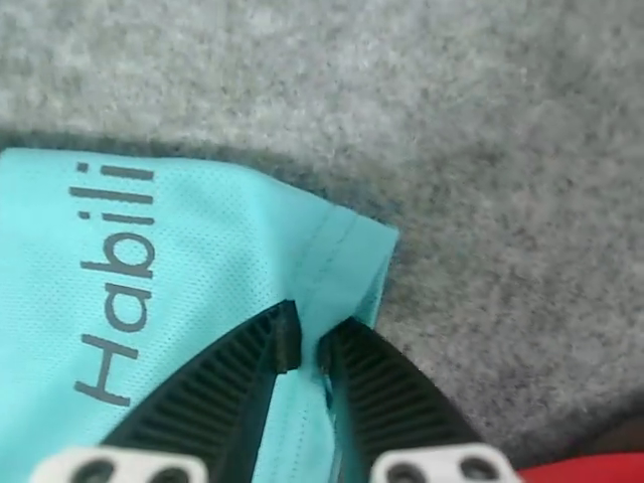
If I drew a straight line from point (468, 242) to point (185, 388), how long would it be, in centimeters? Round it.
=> approx. 8cm
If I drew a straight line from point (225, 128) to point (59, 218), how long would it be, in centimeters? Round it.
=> approx. 5cm
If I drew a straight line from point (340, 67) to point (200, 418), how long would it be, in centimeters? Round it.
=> approx. 8cm
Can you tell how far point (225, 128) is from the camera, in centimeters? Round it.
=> approx. 11cm
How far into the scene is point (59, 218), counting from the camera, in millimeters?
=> approx. 115mm
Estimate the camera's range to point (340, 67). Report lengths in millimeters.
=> approx. 110mm
